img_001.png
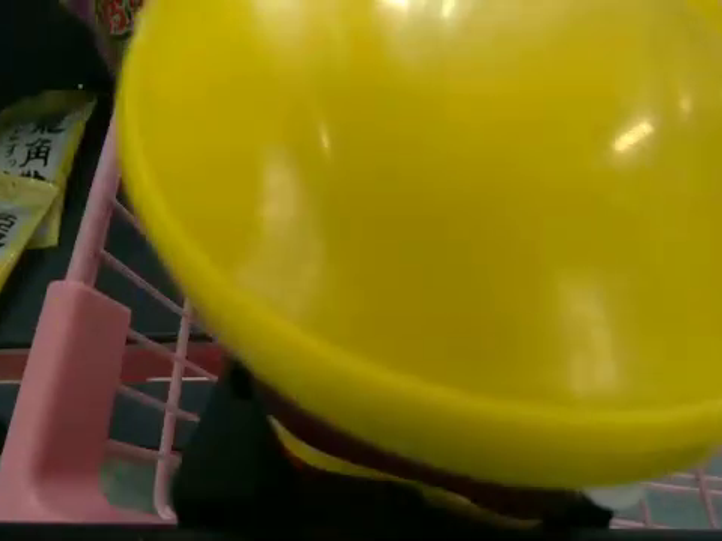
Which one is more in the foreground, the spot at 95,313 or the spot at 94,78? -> The spot at 95,313
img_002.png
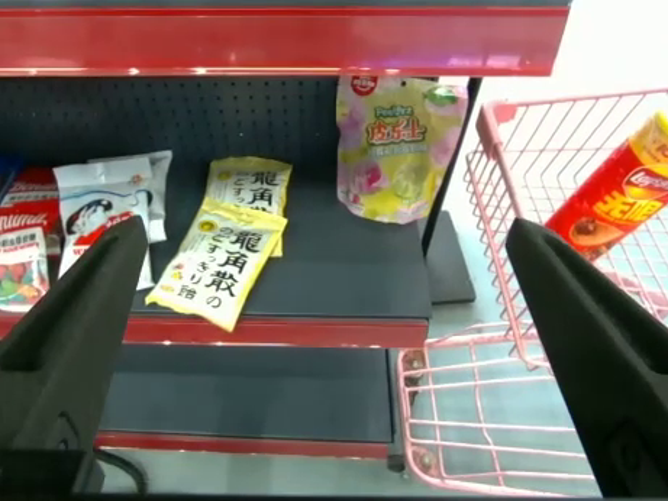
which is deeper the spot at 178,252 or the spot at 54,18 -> The spot at 178,252
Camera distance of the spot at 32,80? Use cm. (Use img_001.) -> 50.7 centimeters
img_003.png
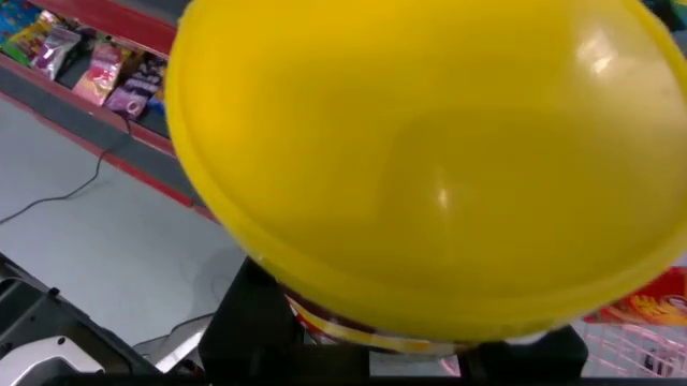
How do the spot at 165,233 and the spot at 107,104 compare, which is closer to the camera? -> The spot at 107,104
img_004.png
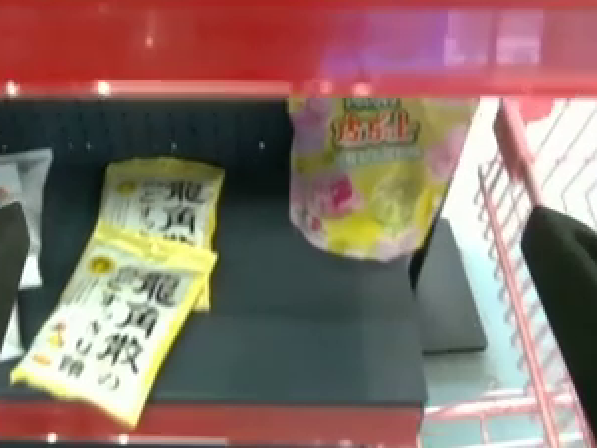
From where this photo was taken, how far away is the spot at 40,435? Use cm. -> 58.3 centimeters
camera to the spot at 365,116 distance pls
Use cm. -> 61.6 centimeters
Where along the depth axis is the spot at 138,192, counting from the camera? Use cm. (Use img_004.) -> 70.3 centimeters
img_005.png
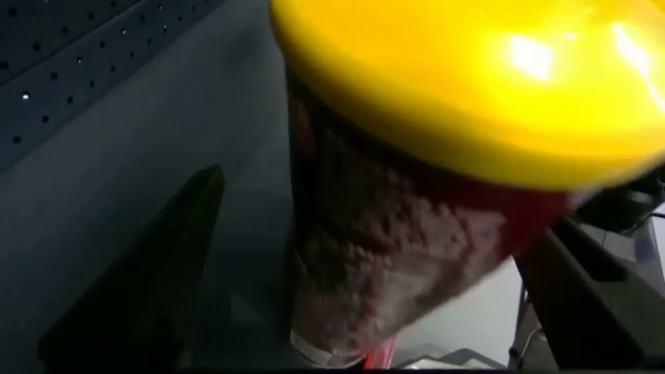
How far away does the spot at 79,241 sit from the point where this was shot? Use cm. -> 23.2 centimeters
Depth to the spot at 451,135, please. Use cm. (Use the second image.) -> 65.1 centimeters
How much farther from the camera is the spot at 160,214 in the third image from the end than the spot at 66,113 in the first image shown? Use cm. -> 81.5 centimeters
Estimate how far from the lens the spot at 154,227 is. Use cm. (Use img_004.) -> 67.3 centimeters
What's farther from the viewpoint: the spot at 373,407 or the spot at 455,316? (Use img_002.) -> The spot at 455,316
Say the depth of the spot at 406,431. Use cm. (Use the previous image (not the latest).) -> 61.0 centimeters
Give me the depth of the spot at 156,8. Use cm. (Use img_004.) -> 25.5 centimeters
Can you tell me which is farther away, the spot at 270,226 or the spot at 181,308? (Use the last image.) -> The spot at 270,226
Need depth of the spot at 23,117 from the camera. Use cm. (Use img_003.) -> 150.5 centimeters
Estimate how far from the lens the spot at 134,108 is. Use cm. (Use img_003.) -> 84.1 centimeters
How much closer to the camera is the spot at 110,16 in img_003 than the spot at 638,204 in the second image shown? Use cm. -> 7.7 centimeters
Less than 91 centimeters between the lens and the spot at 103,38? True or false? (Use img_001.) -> True
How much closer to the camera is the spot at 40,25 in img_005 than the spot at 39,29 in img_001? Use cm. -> 20.2 centimeters
